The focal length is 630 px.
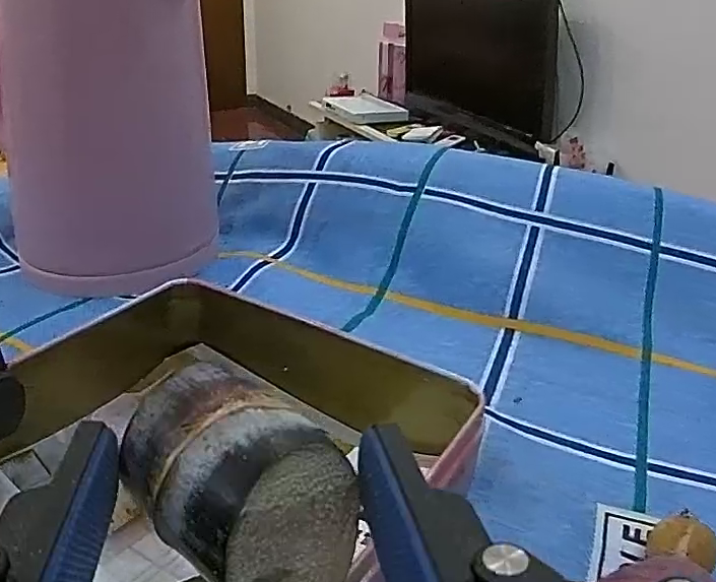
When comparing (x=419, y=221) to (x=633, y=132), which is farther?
(x=633, y=132)

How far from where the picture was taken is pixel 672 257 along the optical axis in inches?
13.68

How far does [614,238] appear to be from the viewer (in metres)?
0.361

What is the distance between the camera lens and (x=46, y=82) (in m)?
0.301

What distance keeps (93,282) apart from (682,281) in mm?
353

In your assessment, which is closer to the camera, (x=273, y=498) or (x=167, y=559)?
(x=273, y=498)

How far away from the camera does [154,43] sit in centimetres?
31.2

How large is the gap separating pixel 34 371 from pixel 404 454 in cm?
16.8

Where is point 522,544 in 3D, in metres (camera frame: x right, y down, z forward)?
(0.062, 0.090, 0.207)

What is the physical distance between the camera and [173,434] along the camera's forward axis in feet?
0.364

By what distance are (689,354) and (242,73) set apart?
445.6cm

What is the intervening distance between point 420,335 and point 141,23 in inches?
8.89

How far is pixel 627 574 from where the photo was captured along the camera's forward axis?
0.479 ft

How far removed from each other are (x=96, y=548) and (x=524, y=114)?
1871mm

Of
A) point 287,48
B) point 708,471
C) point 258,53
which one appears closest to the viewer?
point 708,471

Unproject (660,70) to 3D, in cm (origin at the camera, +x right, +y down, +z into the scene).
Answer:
(82.6, -56.0, 144.4)

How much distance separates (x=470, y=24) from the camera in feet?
6.234

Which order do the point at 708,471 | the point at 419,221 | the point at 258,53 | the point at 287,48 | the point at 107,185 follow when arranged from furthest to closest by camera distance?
the point at 258,53 → the point at 287,48 → the point at 419,221 → the point at 107,185 → the point at 708,471

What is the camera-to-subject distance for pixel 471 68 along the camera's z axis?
1.951 m

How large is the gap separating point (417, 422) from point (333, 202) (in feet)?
0.711

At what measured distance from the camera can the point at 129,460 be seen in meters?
0.115

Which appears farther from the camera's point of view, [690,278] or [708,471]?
[690,278]

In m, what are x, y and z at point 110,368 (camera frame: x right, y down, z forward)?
(-0.106, 0.034, 0.253)
